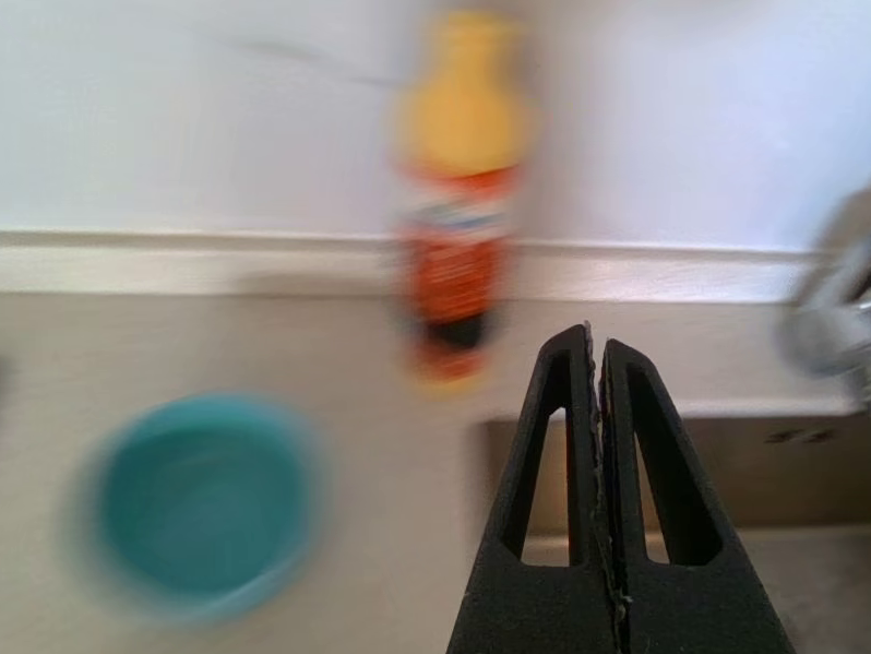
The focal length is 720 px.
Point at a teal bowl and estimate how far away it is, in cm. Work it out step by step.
Pixel: (205, 483)
Opposite edges: (204, 395), (204, 618)
Span in pixels = 618 − 395 = 223 px
Actual span ≈ 11.8 cm
Depth = focal length × actual span / span in pixels = 720 × 11.8 / 223 = 38.1 cm
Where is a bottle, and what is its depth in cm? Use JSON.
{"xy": [462, 109], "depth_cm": 30.7}
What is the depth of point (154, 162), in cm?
41.6
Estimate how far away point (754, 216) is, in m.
0.493
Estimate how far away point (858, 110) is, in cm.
43.4
